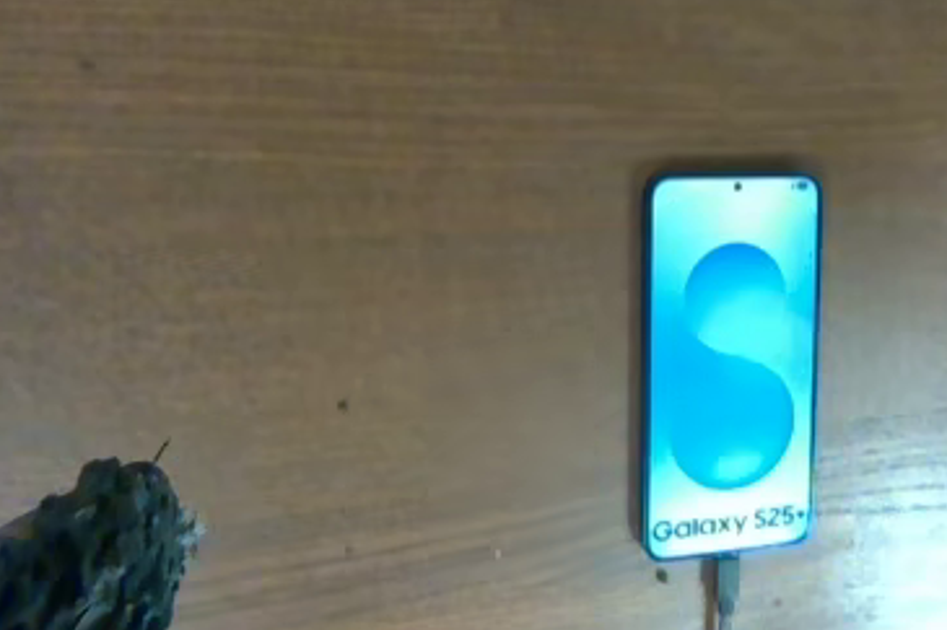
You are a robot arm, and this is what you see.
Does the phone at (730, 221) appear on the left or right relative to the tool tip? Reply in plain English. right
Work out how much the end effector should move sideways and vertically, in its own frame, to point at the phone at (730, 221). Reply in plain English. Go 54 mm to the right and 76 mm down.
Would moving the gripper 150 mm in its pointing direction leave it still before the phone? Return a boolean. True
